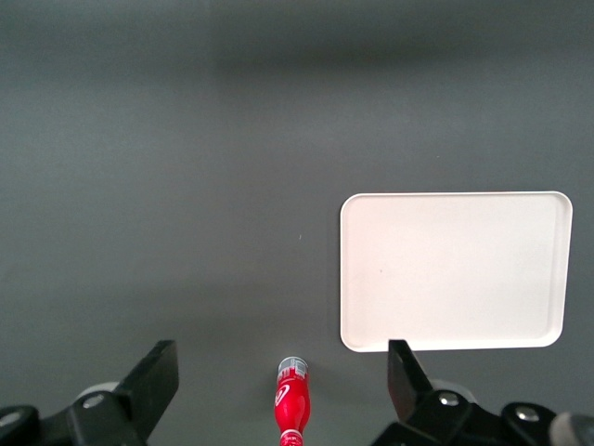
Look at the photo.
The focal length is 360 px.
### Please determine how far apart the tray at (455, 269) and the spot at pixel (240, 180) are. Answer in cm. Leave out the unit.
38.5

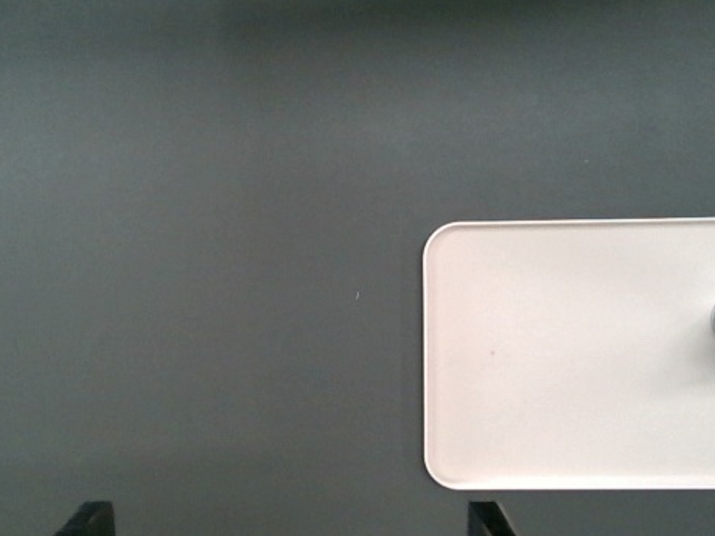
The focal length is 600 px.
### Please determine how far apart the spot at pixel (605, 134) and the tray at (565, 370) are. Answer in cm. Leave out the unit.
23.3

